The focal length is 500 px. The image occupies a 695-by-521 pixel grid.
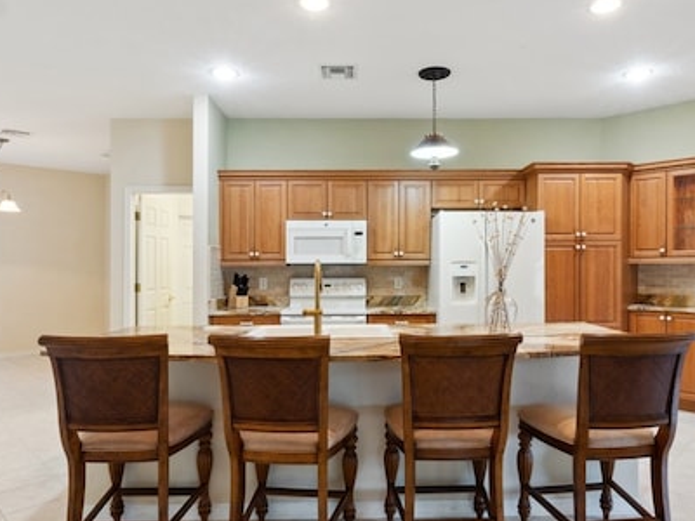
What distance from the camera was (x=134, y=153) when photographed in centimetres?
501

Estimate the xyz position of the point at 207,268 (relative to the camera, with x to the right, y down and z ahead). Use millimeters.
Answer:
(-1202, 81, 4341)

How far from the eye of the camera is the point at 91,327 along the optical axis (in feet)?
24.8

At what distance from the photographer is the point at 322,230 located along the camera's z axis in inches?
183

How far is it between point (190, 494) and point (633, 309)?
4.04 meters

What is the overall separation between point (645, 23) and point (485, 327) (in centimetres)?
216

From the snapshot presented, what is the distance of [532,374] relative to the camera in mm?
2328

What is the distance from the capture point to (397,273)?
5007mm

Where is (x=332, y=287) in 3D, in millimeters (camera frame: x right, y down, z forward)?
(-136, 279, 4894)

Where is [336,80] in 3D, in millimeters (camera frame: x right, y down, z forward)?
(-80, -1424, 4079)

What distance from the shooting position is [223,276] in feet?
16.1

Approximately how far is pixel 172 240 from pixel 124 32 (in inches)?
107

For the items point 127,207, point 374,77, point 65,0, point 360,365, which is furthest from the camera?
point 127,207

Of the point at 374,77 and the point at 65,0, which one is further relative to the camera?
the point at 374,77

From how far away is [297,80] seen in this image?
409cm

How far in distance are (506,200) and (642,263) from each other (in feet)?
4.41

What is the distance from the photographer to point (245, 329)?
2.78 metres

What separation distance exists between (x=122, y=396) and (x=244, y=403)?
446 mm

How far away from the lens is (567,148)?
197 inches

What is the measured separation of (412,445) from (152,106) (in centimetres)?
410

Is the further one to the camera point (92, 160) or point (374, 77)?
point (92, 160)

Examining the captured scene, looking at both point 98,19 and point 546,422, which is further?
point 98,19

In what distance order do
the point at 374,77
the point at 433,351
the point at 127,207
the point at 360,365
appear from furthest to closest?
the point at 127,207
the point at 374,77
the point at 360,365
the point at 433,351
